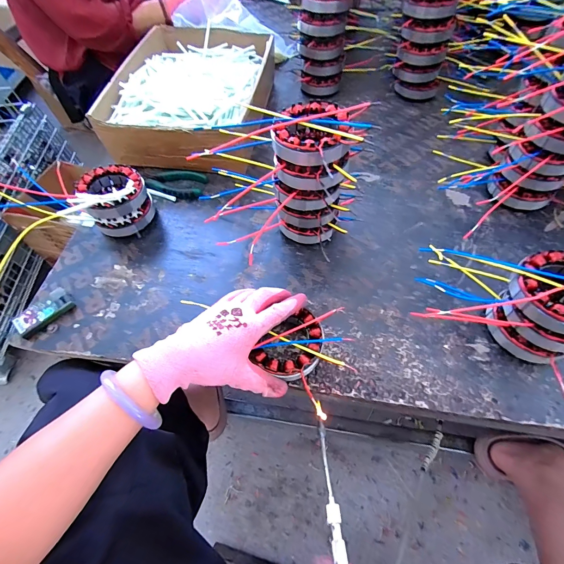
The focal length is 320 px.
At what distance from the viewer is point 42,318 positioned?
40.2 centimetres

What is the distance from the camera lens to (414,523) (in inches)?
28.53

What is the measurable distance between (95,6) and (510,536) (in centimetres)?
150.9

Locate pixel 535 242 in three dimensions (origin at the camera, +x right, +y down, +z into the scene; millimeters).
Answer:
(355, -55, 449)

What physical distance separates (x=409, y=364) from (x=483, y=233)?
9.42 inches

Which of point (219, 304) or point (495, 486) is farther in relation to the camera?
point (495, 486)

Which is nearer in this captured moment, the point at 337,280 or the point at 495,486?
the point at 337,280

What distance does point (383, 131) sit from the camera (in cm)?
59.8

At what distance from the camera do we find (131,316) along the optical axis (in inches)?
16.14

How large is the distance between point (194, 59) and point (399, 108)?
16.11 inches

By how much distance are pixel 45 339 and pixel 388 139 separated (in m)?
0.619

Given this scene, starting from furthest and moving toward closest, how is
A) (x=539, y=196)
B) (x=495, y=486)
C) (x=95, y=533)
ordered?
(x=495, y=486) > (x=539, y=196) > (x=95, y=533)

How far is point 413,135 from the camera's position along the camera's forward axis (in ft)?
1.926

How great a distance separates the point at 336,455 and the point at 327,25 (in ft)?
3.056

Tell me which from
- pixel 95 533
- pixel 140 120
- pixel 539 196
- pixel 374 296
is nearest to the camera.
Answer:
pixel 95 533

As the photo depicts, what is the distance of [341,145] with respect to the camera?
0.331 metres

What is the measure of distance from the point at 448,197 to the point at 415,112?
0.232 meters

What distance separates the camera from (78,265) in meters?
0.449

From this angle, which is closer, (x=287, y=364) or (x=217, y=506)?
(x=287, y=364)

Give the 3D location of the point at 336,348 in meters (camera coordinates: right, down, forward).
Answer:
(0.065, 0.079, 0.382)

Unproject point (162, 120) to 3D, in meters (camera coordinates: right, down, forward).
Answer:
(-0.183, -0.248, 0.493)

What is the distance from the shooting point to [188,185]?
522mm

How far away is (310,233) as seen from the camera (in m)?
0.438
